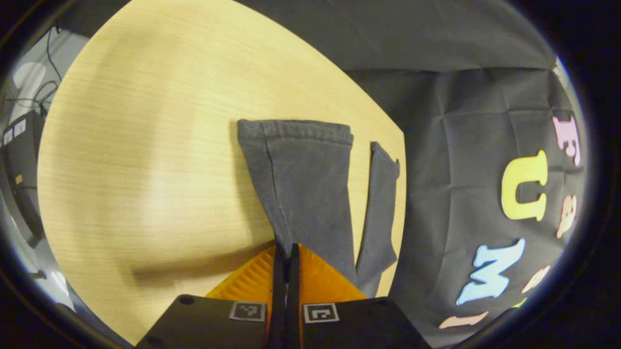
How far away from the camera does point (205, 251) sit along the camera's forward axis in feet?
0.405

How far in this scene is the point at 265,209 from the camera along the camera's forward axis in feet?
0.533

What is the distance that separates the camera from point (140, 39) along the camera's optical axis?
0.070m

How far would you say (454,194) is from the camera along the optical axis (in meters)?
0.740

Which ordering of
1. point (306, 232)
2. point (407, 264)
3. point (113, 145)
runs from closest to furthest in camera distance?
point (113, 145), point (306, 232), point (407, 264)

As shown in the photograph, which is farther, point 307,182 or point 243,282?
point 307,182

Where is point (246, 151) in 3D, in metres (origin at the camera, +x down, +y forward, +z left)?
(-0.020, 0.150, 0.050)

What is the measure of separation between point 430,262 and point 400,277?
0.171 meters

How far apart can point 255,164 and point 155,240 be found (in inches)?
4.01

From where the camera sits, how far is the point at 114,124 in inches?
2.90

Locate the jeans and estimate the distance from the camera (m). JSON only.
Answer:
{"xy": [299, 190], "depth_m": 0.193}

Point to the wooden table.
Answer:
(153, 140)

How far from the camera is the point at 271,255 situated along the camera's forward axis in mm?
131

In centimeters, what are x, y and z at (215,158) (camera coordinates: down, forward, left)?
(-1.2, 13.3, 6.9)

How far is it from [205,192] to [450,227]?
97.0cm

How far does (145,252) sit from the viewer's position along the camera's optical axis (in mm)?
88

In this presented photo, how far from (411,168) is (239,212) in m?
0.928

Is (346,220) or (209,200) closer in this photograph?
(209,200)

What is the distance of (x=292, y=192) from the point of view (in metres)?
0.186
